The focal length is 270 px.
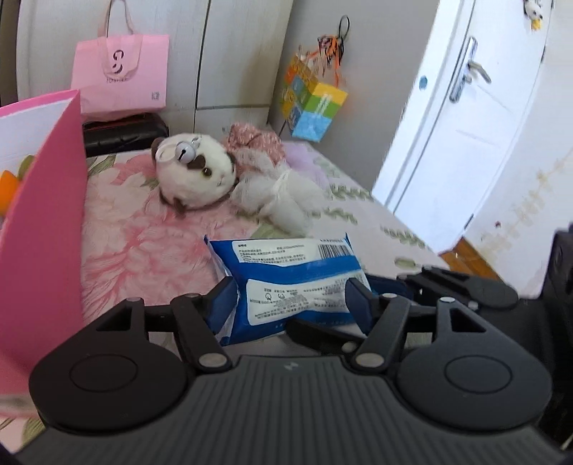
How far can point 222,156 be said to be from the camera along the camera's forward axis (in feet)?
0.797

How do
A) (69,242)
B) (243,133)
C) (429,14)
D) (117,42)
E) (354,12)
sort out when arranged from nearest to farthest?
(69,242) → (243,133) → (429,14) → (117,42) → (354,12)

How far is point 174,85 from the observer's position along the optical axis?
821mm

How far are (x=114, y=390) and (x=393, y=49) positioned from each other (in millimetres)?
790

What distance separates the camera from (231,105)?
3.343 ft

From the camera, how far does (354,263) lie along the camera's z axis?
193 millimetres

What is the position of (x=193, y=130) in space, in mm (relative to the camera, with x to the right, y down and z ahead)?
(-385, -364, 995)

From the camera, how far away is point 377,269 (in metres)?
0.251

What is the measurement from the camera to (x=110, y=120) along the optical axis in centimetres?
64.6

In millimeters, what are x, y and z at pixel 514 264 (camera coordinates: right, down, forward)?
(1262, 248, 1078)

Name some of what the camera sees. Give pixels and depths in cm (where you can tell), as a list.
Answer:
- white plush cat (195, 175): 22.5 cm
- pink open box (39, 222)
- door (466, 118): 69.8 cm

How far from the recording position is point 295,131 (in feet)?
2.616

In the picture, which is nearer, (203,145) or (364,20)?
(203,145)

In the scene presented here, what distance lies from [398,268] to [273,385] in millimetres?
241

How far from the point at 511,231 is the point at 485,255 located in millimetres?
234

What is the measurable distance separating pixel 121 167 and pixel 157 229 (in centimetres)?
13.3

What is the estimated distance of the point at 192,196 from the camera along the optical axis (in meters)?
0.232

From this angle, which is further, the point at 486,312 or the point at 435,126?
the point at 435,126
